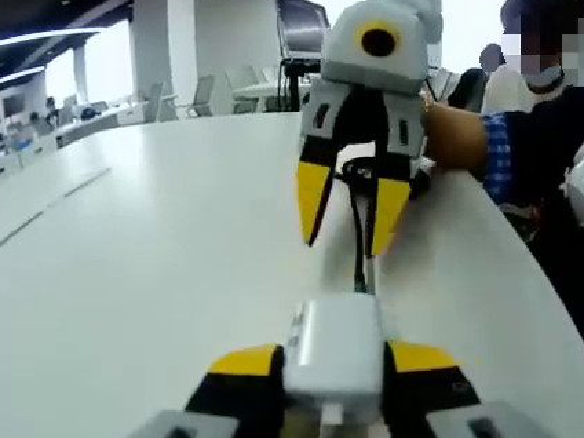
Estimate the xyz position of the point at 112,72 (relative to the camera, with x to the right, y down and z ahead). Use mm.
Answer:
(-3956, -3024, 4750)

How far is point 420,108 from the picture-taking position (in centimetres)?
18.9

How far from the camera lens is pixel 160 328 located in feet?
0.490

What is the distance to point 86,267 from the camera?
202mm

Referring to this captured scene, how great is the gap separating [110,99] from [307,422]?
6.863 metres

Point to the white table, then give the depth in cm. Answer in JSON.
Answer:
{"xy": [115, 294], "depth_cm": 17.5}

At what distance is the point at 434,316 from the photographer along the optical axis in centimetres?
14.1

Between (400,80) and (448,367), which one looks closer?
(448,367)

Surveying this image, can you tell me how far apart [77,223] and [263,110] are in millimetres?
2270

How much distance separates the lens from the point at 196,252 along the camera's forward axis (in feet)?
0.709

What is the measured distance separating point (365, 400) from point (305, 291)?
0.326 ft

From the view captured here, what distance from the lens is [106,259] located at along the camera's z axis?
21.3cm

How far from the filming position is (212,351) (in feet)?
0.446

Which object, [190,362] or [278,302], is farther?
[278,302]

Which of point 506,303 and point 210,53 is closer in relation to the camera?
point 506,303

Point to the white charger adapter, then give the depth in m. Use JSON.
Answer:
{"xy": [334, 356], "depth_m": 0.087}

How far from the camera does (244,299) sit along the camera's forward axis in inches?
6.66

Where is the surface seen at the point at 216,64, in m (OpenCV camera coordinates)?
(-1.468, -2.833, 4.727)

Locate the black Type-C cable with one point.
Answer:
(360, 225)

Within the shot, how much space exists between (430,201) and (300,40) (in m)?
0.804
